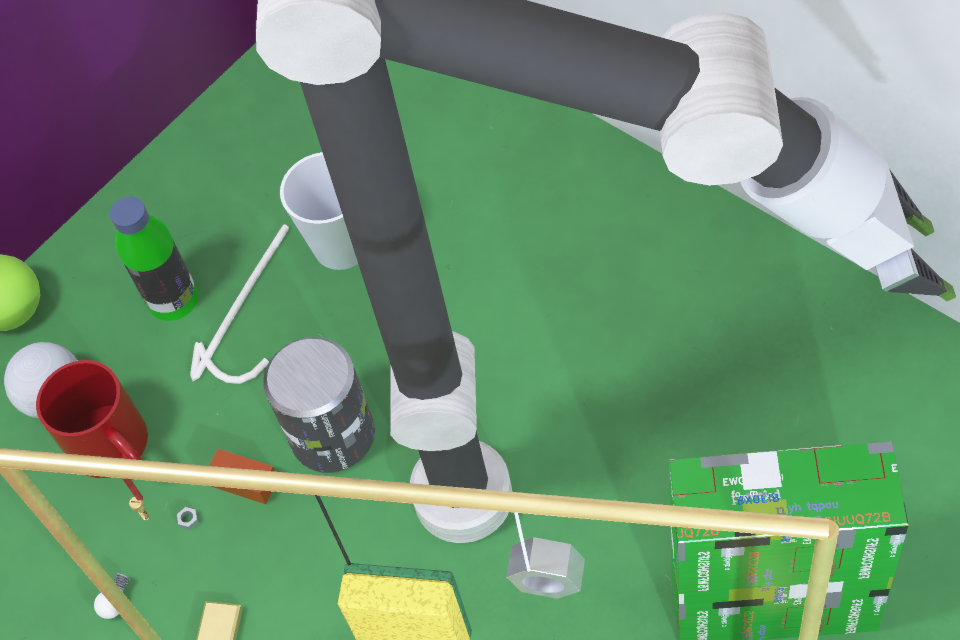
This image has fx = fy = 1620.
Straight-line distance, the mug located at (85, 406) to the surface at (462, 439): 0.4 m.
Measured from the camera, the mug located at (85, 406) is 1.4 m away.
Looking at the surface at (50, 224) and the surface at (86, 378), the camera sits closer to the surface at (86, 378).
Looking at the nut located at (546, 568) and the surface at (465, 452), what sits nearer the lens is the nut located at (546, 568).
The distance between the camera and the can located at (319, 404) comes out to 1.3 m.
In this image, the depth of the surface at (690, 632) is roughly 1.2 m.
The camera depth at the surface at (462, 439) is 1.2 m.
